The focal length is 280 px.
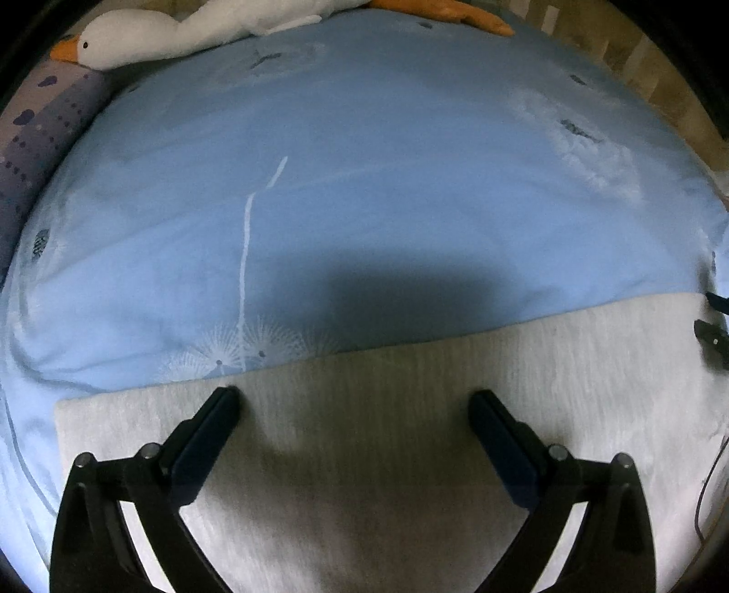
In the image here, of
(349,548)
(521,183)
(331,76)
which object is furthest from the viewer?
(331,76)

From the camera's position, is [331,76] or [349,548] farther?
[331,76]

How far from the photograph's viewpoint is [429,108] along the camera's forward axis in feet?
0.544

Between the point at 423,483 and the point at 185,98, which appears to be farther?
the point at 185,98

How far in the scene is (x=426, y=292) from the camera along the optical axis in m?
0.113

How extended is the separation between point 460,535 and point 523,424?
0.052 metres

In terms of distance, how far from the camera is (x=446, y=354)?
0.104 metres

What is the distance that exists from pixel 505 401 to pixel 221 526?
12.8 centimetres

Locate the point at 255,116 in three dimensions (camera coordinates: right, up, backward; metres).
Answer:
(-0.076, 0.150, -0.168)

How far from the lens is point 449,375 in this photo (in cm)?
10.1

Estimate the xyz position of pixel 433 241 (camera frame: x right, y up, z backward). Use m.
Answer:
(0.036, 0.032, -0.122)

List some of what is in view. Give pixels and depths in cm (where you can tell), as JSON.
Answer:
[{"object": "blue duvet", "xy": [364, 182], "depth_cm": 13.5}, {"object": "plush goose", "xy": [136, 36]}, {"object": "purple pillow", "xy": [41, 127]}, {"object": "pale grey pants", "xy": [387, 410], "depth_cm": 9.7}]

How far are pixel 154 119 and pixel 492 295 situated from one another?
1.166 feet

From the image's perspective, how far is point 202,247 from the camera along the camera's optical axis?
12.4cm

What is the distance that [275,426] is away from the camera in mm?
96

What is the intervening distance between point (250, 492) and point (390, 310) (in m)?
0.092

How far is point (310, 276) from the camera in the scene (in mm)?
117

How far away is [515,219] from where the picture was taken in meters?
0.127
